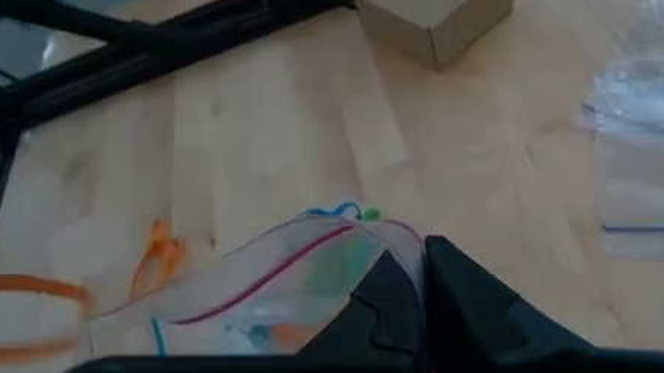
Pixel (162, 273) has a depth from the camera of 41 cm.
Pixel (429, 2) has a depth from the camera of 41 cm.
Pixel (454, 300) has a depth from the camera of 7 cm.
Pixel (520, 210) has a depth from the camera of 34 cm.
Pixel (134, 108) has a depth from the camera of 55 cm.
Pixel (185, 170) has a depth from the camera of 48 cm.
